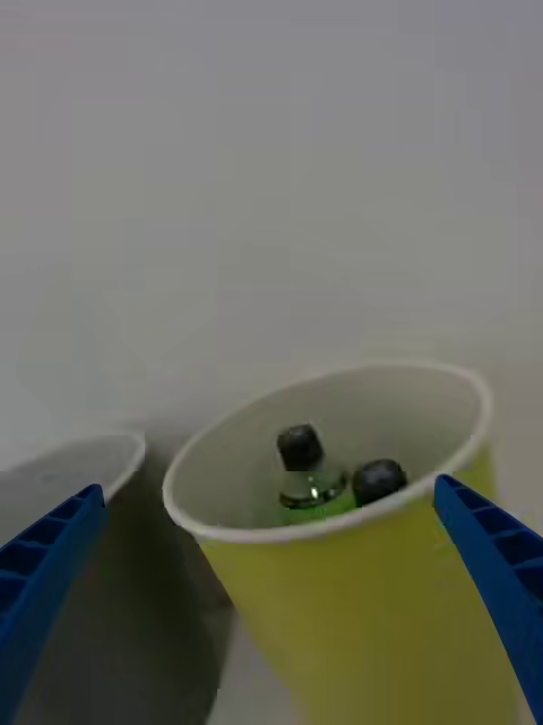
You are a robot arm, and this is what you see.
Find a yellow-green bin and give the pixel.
<362, 612>
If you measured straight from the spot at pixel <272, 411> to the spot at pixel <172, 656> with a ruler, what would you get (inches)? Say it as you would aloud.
eight inches
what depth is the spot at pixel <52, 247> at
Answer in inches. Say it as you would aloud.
fourteen inches
